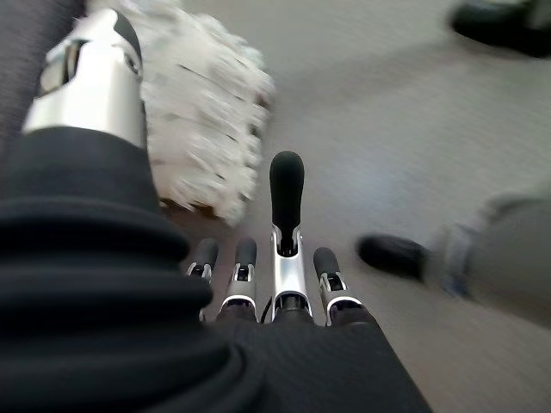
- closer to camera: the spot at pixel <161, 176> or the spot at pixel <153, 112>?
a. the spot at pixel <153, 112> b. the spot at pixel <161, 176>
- a
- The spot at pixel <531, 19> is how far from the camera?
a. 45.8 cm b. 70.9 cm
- a
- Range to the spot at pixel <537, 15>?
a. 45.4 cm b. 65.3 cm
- a
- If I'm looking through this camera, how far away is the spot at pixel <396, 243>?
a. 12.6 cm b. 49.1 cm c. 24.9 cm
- b
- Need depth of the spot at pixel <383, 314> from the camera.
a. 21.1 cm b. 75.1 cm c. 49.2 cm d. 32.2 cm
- c
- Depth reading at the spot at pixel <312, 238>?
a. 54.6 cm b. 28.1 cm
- a
